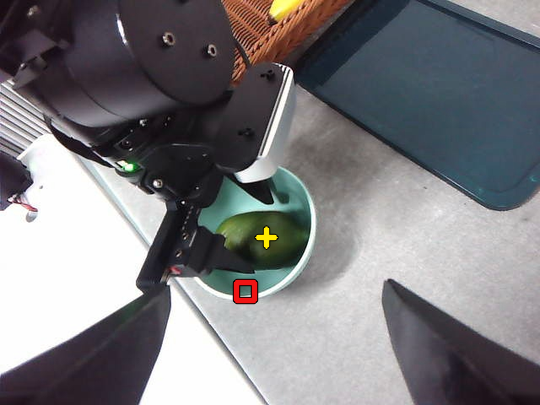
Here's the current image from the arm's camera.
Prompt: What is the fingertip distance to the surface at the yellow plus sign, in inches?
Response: My estimate: 7.4 inches.

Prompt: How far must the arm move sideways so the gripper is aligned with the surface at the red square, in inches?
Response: I'd say 1.0 inches left.

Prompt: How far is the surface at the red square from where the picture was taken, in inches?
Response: About 12.4 inches.

